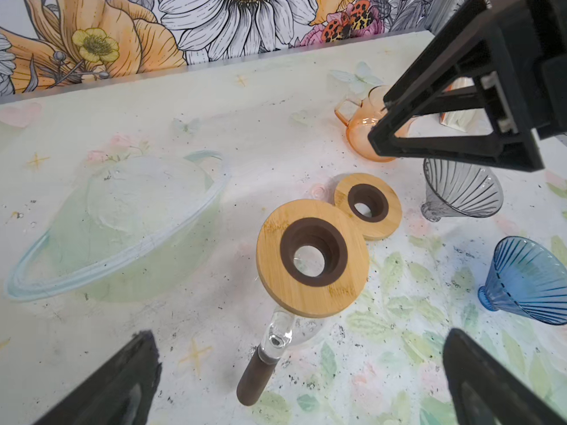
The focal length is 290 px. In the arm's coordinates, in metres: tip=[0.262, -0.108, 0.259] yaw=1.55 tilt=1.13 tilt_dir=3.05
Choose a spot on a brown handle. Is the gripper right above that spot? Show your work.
Brown handle: pixel (259, 371)
Going straight down, the gripper lands at: (262, 400)
Error right in the picture ≈ -0.008 m
Error up in the picture ≈ 0.014 m
Picture right, in the arm's axes = (cos(yaw), sin(yaw)) = (cos(1.55), sin(1.55)) = (0.021, 1.000)
Picture up, in the arm's axes = (-sin(yaw), cos(yaw)) = (-1.000, 0.021)
Move = error right × picture right + error up × picture up = -0.008 × (0.021, 1.000) + 0.014 × (-1.000, 0.021) = (-0.014, -0.008) m
Goal = tip + move = (0.262, -0.108) + (-0.014, -0.008) = (0.248, -0.116) m
Distance to move = √((-0.014)² + (-0.008)²) = 0.016 m
Lined up (within 0.02 m)? 0.016 < 0.02, so yes
